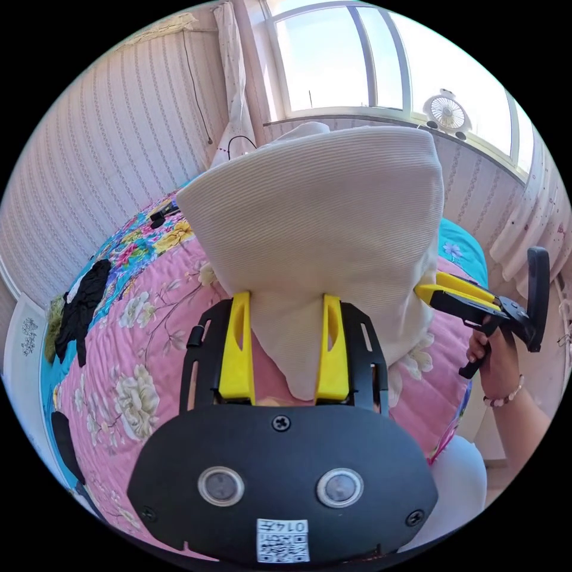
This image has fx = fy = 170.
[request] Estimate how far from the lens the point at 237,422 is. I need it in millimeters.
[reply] 45
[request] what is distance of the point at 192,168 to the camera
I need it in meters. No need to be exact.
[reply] 1.62
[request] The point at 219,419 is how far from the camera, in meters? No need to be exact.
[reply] 0.05
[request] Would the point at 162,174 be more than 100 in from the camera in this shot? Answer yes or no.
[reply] no
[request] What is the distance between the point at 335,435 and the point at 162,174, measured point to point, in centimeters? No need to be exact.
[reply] 248
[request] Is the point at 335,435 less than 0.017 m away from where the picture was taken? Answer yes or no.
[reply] no
